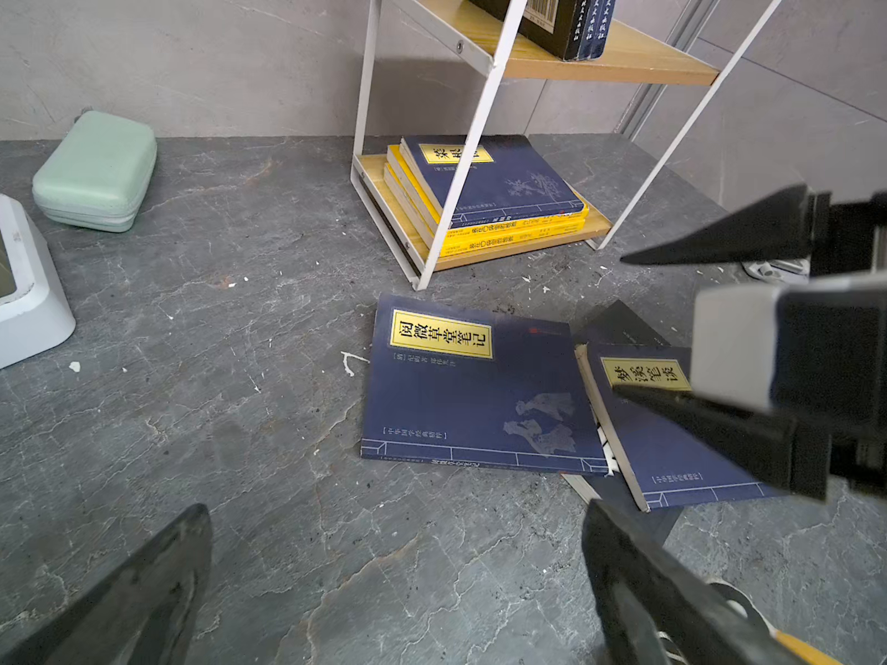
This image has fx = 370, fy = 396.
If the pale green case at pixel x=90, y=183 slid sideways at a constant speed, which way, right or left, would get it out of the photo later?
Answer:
right
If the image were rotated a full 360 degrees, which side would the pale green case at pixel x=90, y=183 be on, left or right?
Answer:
left
